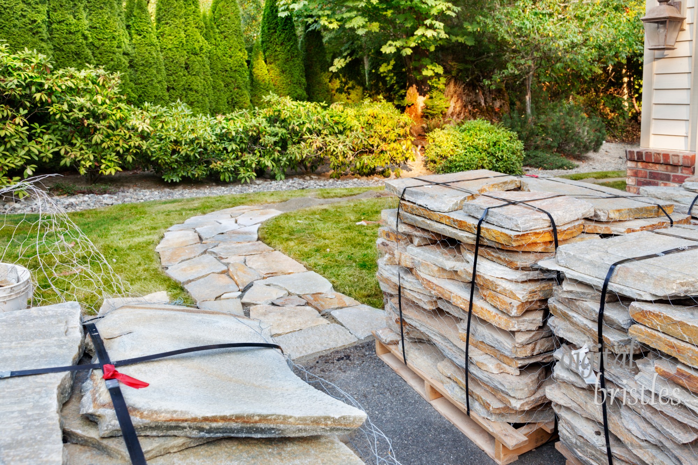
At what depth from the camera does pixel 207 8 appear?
64.5 ft

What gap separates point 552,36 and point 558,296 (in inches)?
362

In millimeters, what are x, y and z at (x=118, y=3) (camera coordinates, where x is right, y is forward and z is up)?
(-3951, 9078, 3930)

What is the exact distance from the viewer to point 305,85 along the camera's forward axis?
12031 millimetres

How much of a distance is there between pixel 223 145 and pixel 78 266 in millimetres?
4804

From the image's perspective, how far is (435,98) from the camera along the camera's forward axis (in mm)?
10633

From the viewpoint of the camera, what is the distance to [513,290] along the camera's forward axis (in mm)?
2080

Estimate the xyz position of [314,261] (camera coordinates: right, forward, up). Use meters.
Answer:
(-0.31, 4.77, -0.26)

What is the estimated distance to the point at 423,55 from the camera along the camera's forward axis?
10.5 m

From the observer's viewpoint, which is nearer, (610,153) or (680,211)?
(680,211)

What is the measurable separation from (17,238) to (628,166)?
6345 millimetres

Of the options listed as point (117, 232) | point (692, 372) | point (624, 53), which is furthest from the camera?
point (624, 53)

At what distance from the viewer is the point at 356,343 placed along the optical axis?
329cm

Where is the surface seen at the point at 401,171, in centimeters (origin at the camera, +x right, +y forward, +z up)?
(91, 912, 106)

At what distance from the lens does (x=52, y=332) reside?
6.50 ft

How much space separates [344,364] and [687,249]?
1852 mm

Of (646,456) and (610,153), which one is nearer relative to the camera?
(646,456)

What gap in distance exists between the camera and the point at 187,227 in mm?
5918

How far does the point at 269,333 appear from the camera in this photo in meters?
2.56

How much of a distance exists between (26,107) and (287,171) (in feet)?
13.5

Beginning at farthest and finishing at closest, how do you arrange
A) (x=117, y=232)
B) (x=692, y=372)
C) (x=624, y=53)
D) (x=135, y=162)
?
(x=624, y=53), (x=135, y=162), (x=117, y=232), (x=692, y=372)

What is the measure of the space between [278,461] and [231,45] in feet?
34.7
